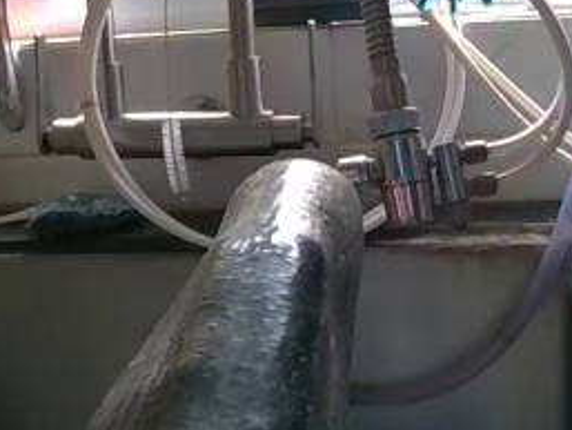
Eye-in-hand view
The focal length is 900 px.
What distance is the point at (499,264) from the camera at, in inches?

20.8 in

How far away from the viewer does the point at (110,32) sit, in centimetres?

58.6 cm

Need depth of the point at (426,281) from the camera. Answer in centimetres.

54.1 cm

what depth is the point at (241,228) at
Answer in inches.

3.0 in

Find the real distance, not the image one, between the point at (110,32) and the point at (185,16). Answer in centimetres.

5.7 cm

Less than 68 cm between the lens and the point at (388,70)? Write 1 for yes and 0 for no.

1

